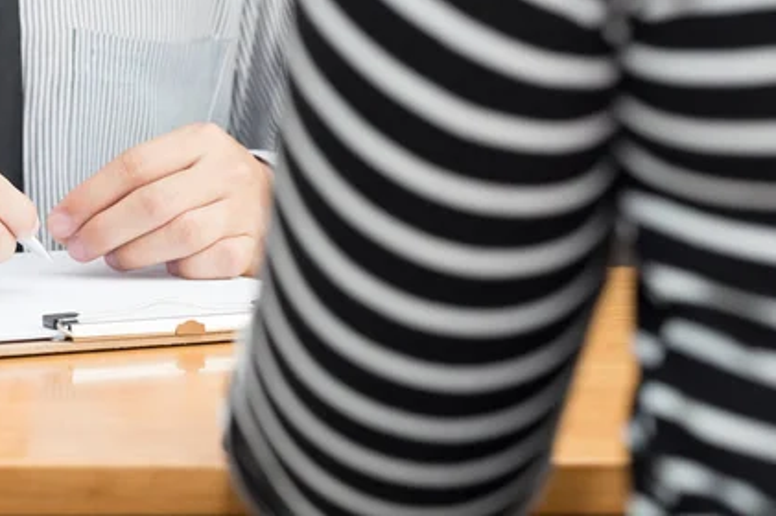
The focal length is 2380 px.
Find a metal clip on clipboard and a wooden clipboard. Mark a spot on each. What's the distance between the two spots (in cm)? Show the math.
Metal clip on clipboard: pixel (146, 323), depth: about 106.0 cm
Wooden clipboard: pixel (28, 347), depth: about 103.4 cm
Offset in the image plane: about 5.1 cm
Depth offset = 106.0 - 103.4 = 2.6 cm
Total distance = sqrt(offset in the image plane^2 + depth offset^2) = sqrt(5.1^2 + 2.6^2) = 5.7 cm
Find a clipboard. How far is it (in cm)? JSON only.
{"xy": [63, 314], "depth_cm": 106.5}
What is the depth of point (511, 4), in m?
0.693
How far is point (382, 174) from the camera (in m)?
0.710
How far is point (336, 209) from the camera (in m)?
0.718
